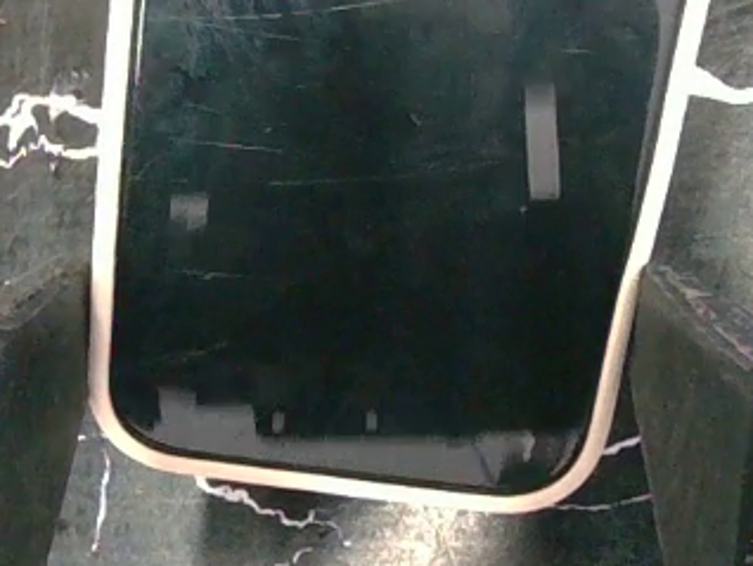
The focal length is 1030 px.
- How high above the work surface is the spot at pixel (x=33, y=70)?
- approximately 0.0 centimeters
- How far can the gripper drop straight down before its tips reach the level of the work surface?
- approximately 2.2 centimeters
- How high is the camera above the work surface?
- approximately 16.5 centimeters
